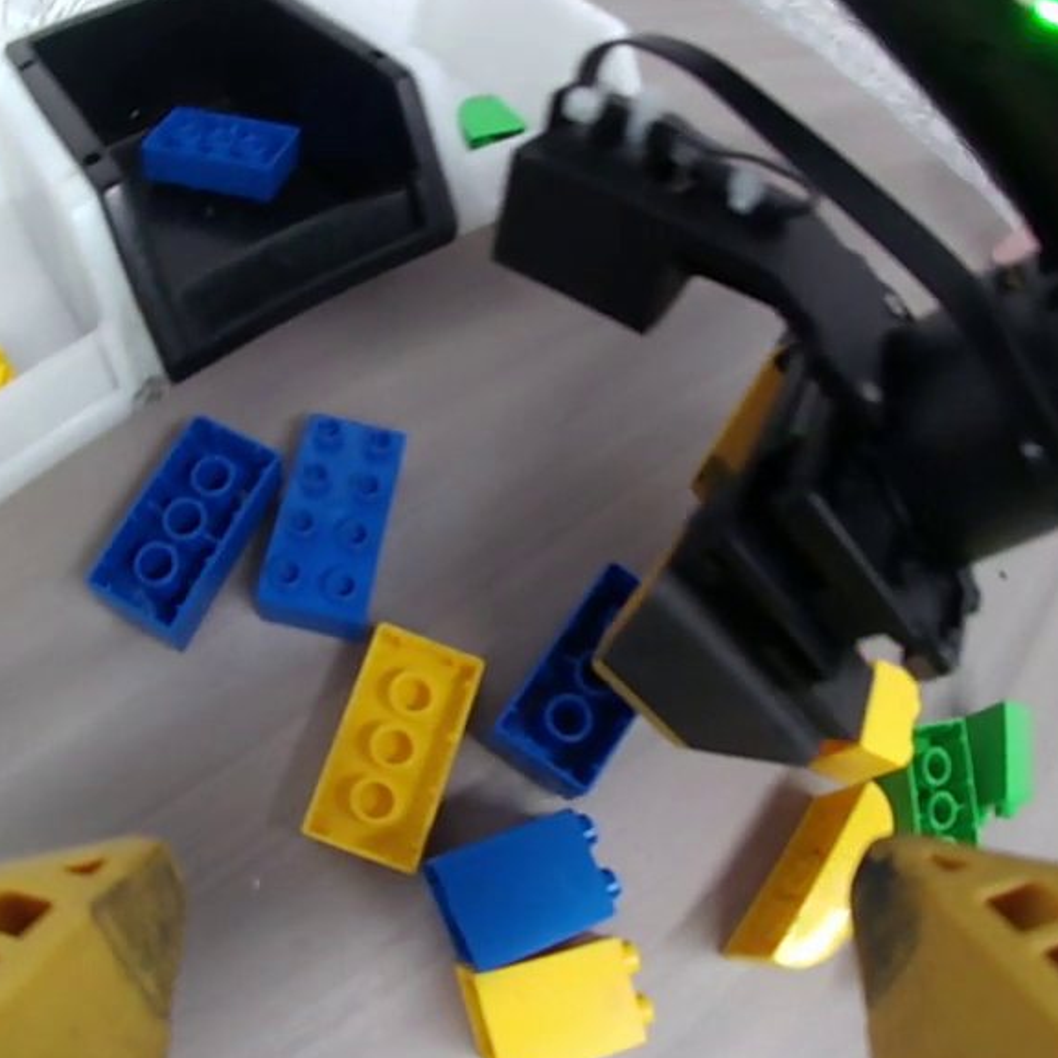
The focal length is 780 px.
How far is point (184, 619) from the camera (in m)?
0.199
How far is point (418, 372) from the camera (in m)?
0.276
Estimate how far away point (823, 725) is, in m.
0.157
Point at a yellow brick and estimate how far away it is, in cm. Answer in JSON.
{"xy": [402, 729], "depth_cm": 20.6}
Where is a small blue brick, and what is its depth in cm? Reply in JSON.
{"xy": [519, 891], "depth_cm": 17.4}
